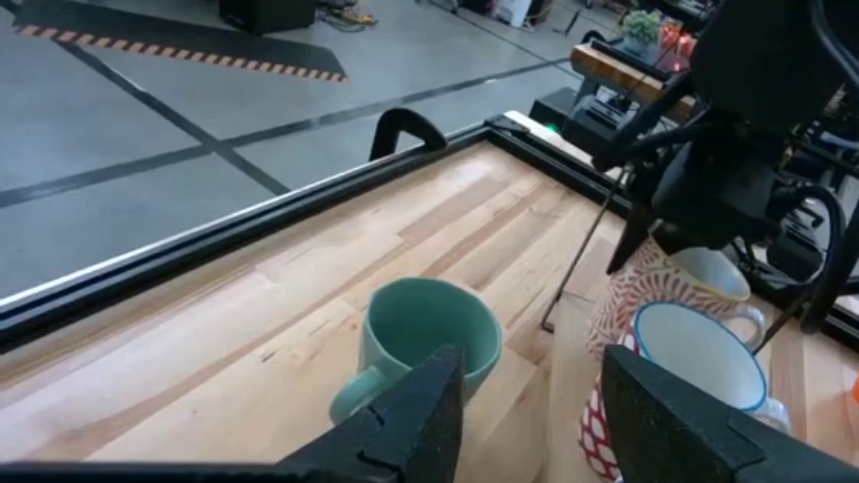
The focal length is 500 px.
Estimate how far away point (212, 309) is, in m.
0.39
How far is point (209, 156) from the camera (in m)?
2.03
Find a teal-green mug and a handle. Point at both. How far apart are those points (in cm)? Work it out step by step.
Teal-green mug: pixel (424, 314), depth ≈ 35.7 cm
Handle: pixel (363, 386), depth ≈ 28.2 cm
Gap across the image ≈ 4.3 cm
Depth gap = 35.7 - 28.2 = 7.5 cm
Total distance = √(gap across the image² + depth gap²) = √(4.3² + 7.5²) = 8.6 cm
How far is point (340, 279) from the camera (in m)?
0.46
